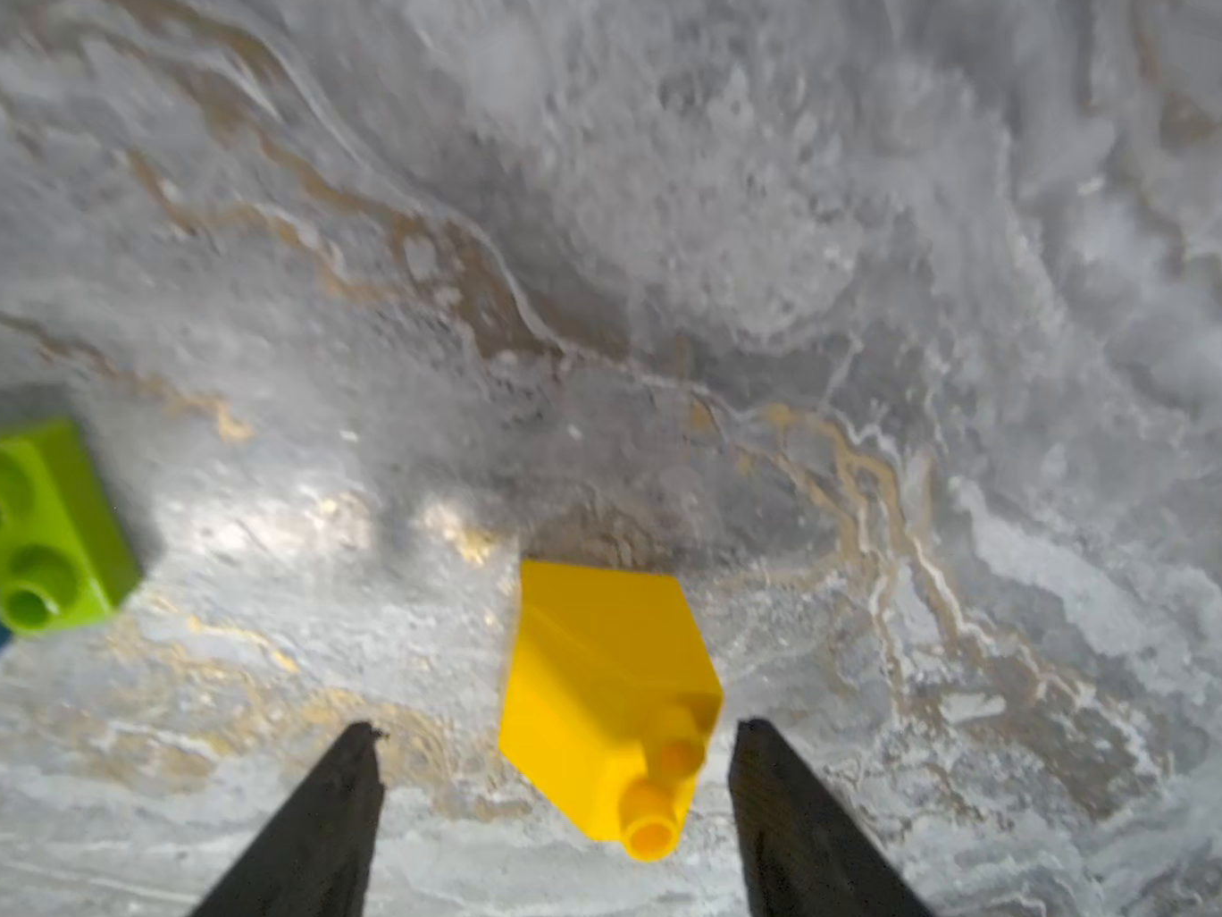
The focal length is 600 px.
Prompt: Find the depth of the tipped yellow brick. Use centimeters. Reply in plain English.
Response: The tipped yellow brick appears at a camera distance of 9.3cm.

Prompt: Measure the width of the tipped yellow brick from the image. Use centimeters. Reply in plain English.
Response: The real width of the tipped yellow brick is roughly 3.6cm.

